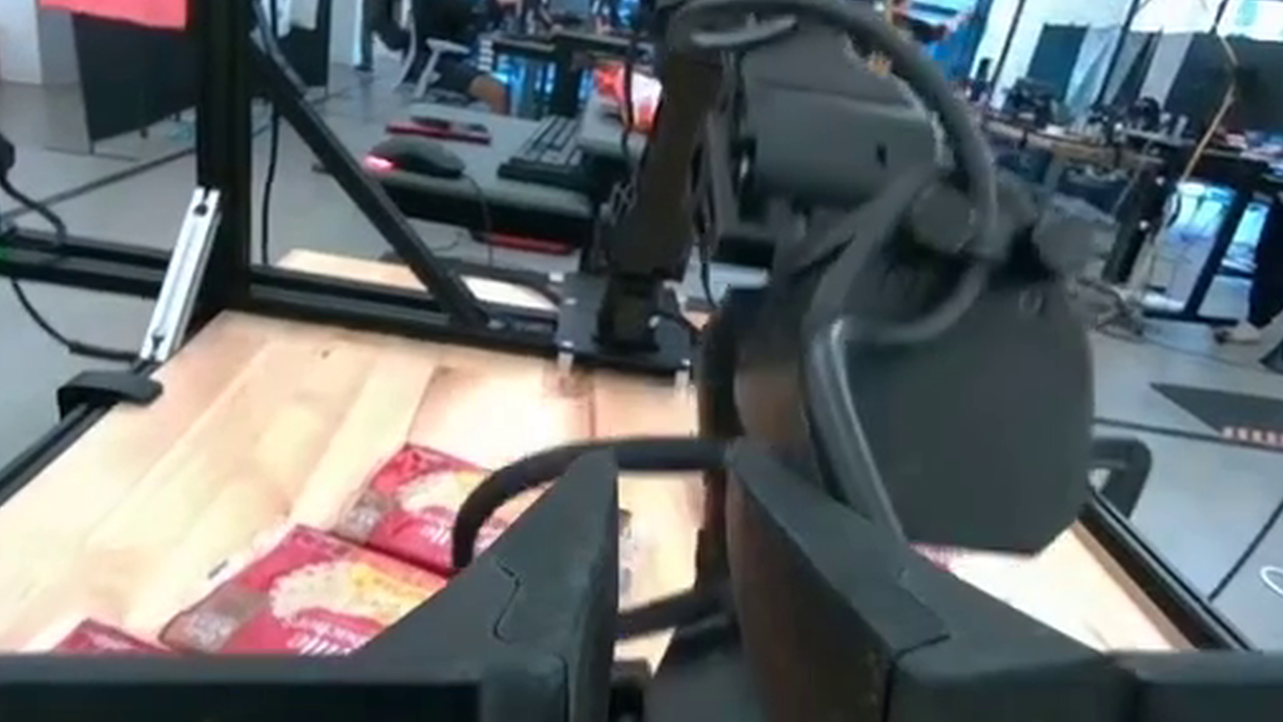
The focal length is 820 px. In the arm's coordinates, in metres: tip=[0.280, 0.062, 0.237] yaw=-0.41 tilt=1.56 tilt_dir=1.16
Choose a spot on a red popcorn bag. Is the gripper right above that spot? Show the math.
Red popcorn bag: pixel (318, 591)
Going straight down, the gripper lands: below the image
Gap right in the image ≈ -0.118 m
Gap up in the image ≈ 0.249 m
Image right, in the arm's axes = (cos(yaw), sin(yaw)) = (cos(-0.41), sin(-0.41)) = (0.917, -0.399)
Image up, in the arm's axes = (-sin(yaw), cos(yaw)) = (0.399, 0.917)
Move = gap right * image right + gap up * image up = -0.118 * (0.917, -0.399) + 0.249 * (0.399, 0.917) = (-0.009, 0.275) m
Goal = tip + move = (0.280, 0.062) + (-0.009, 0.275) = (0.271, 0.337) m
Length of the move = sqrt((-0.009)^2 + 0.275^2) = 0.275 m
Lined up (within 0.02 m)? 0.275 >= 0.02, so no
